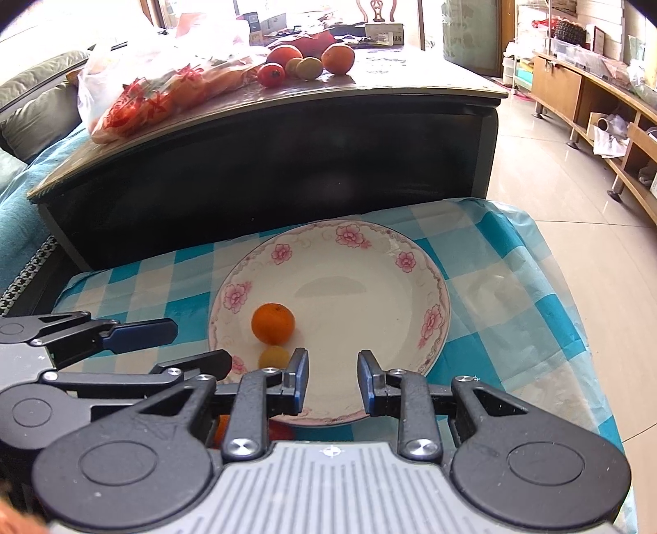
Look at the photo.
please estimate depth for the small yellow-brown fruit at (274, 356)
[meters]
0.211
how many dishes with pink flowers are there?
just one
How far from the spot at (267, 164) is the small yellow-brown fruit at (274, 356) (meters)?
0.186
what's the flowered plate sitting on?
It's sitting on a blue and white checkered cloth.
How far into the scene is the spot at (267, 164), counting from the camera (meters)?
0.281
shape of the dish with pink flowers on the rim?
round
